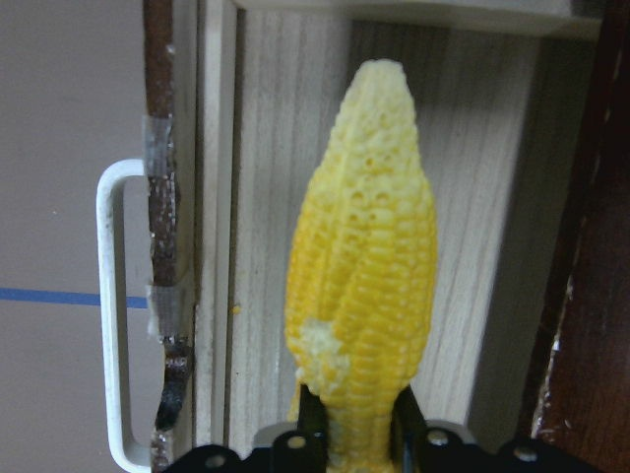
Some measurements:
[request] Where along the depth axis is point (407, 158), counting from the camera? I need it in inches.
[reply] Estimated at 4.4 inches.
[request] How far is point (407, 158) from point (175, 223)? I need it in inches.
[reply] Estimated: 3.4 inches.
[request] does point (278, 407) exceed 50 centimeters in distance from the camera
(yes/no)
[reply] No.
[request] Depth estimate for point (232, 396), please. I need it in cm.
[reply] I'd estimate 26.0 centimeters.
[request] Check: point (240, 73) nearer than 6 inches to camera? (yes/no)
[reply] No.
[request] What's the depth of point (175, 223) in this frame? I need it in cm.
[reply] Close to 16.0 centimeters.
